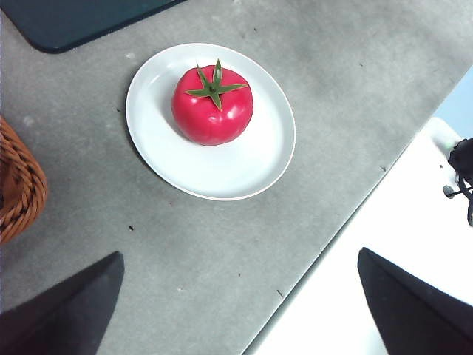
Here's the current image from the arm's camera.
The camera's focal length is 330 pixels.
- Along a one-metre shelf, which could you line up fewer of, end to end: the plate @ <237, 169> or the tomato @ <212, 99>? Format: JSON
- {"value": "the plate"}
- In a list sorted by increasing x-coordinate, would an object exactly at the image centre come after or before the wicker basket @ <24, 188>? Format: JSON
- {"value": "after"}
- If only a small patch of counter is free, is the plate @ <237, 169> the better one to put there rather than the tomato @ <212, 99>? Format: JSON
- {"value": "no"}
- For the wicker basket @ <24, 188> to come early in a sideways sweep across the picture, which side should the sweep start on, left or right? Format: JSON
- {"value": "left"}
